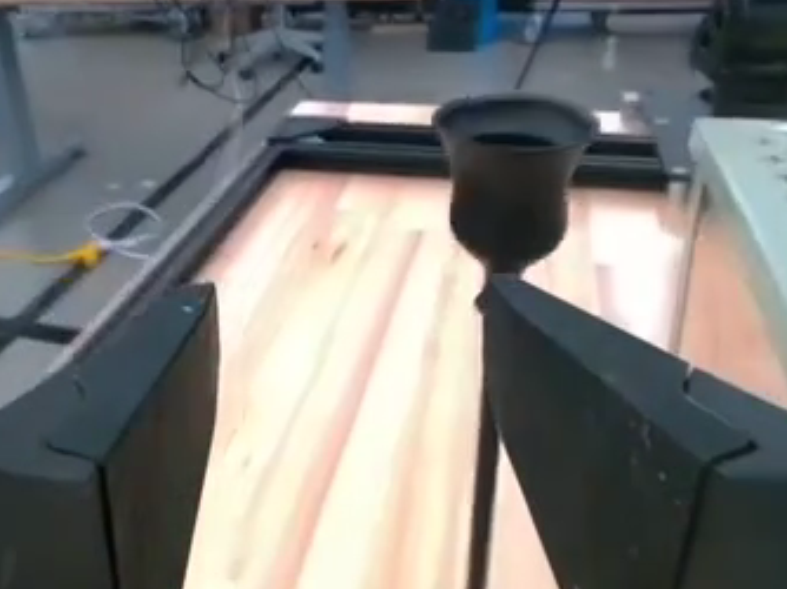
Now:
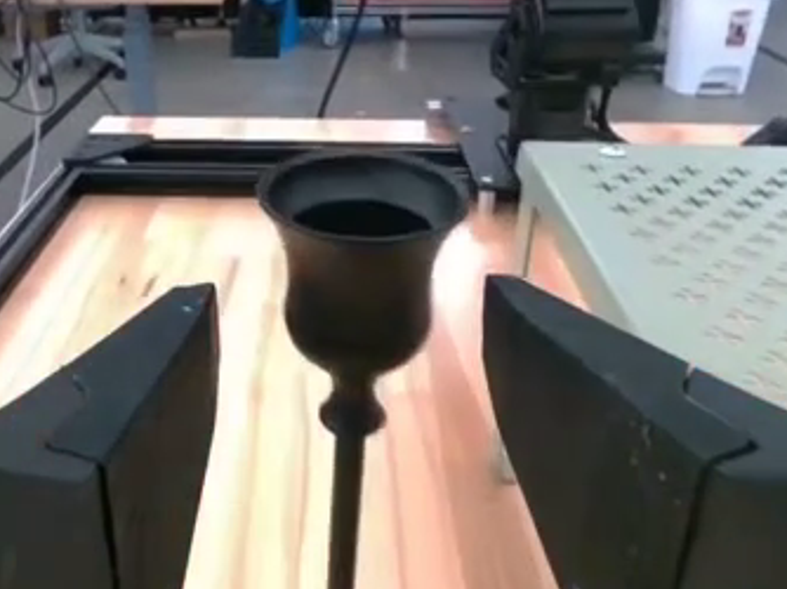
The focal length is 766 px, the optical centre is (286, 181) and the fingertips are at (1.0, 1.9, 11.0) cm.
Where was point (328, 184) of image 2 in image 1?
[484, 121]
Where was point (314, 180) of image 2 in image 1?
[472, 118]
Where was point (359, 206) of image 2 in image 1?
[507, 136]
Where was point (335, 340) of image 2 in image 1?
[484, 244]
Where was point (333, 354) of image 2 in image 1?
[482, 251]
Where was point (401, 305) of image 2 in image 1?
[531, 210]
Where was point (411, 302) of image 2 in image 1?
[545, 216]
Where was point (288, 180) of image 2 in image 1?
[450, 119]
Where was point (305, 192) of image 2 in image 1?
[464, 127]
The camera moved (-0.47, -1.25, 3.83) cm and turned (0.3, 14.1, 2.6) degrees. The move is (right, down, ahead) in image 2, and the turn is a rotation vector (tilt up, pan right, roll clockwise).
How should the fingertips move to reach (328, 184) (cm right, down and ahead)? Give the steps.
Match in image 1: (484, 121)
Lens distortion: small
Corrected for the turn = (484, 121) rotated by (-0.3, -14.1, -2.6) degrees = (289, 122)
Parallax in y = 122 − 184 = -62 px
Pixels from centre = 122 − 181 = -59 px
Depth = (focal length × move down − pixels from centre × move ahead) / parallax = (766 × (-1.25) − (-59) × 3.83) / (-62) = (-957.5 − (-225.97)) / (-62) = -731.53 / (-62) = 11.8 cm
Right of the camera = (x − centre x) × depth / focal length = (328 − 286) × 11.8 / 766 = 0.6 cm
Down from the camera = (y − centre y) × depth / focal length = (184 − 181) × 11.8 / 766 = 0.0 cm
From the fingertips = (right, down, depth) − fingertips = (0.6, 0.0, 11.8) − (1.0, 1.9, 11.0) = (-0.4, -1.9, 0.8) cm
Between the fingers? maybe
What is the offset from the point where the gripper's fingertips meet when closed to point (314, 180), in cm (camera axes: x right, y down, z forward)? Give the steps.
Match in image 1: (472, 118)
Lens distortion: small
Corrected for the turn = (472, 118) rotated by (-0.3, -14.1, -2.6) degrees = (277, 120)
Parallax in y = 120 − 180 = -60 px
Pixels from centre = 120 − 181 = -61 px
Depth = (focal length × move down − pixels from centre × move ahead) / parallax = (766 × (-1.25) − (-61) × 3.83) / (-60) = (-957.5 − (-233.63)) / (-60) = -723.87 / (-60) = 12.1 cm
Right of the camera = (x − centre x) × depth / focal length = (314 − 286) × 12.1 / 766 = 0.4 cm
Down from the camera = (y − centre y) × depth / focal length = (180 − 181) × 12.1 / 766 = 0.0 cm
From the fingertips = (right, down, depth) − fingertips = (0.4, 0.0, 12.1) − (1.0, 1.9, 11.0) = (-0.6, -1.9, 1.1) cm
Between the fingers? no
